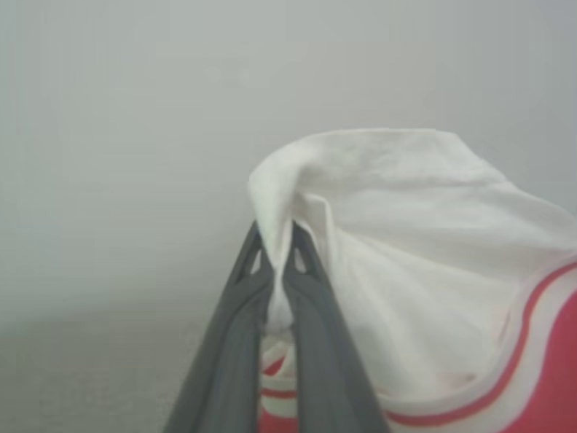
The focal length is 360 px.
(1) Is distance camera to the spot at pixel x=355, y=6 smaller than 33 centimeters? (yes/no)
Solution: no
